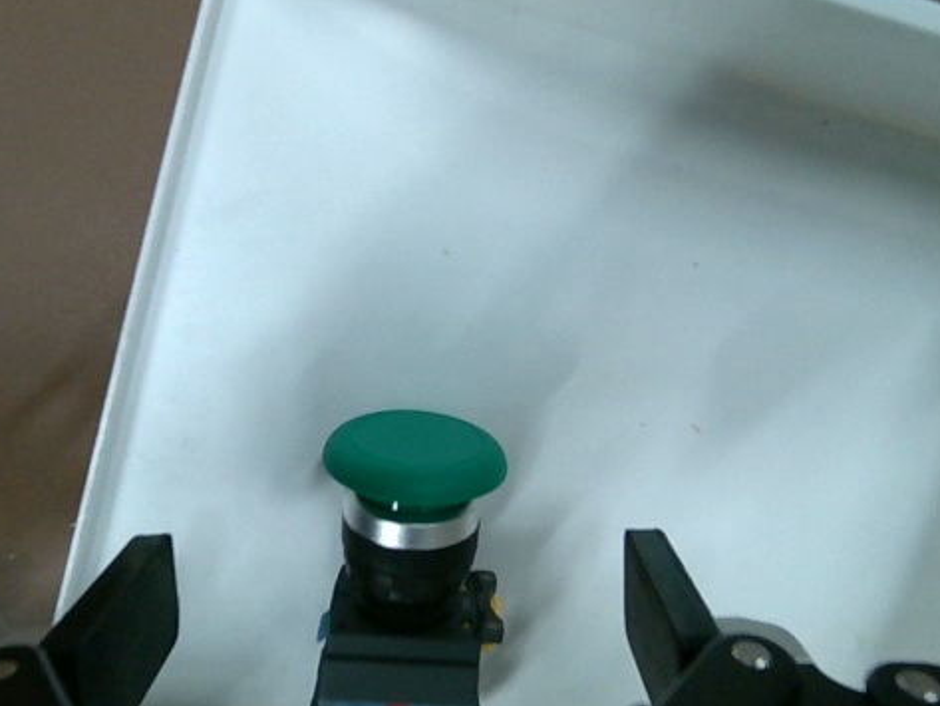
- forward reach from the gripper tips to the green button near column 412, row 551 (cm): 3
